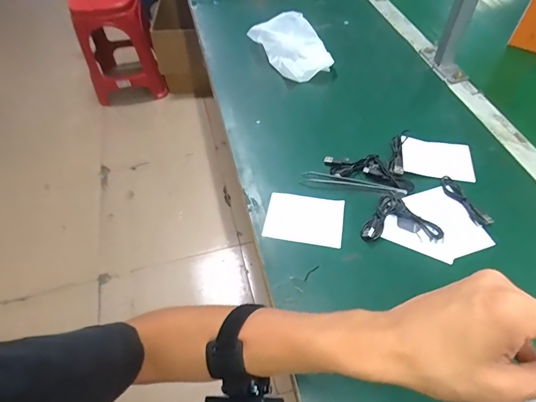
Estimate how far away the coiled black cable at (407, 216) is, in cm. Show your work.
Edges: (360, 233), (443, 232)
Real size: about 10.5 cm
Apparent size = sqrt((443 - 360)^2 + (233 - 232)^2) = 83 px
Focal length: about 360 px
Distance = focal length * real size / apparent size = 360 * 10.5 / 83 = 45.5 cm
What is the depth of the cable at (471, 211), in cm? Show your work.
Edges: (441, 178), (489, 225)
Real size: about 8.8 cm
Apparent size = sqrt((489 - 441)^2 + (225 - 178)^2) = 67 px
Distance = focal length * real size / apparent size = 360 * 8.8 / 67 = 47.3 cm
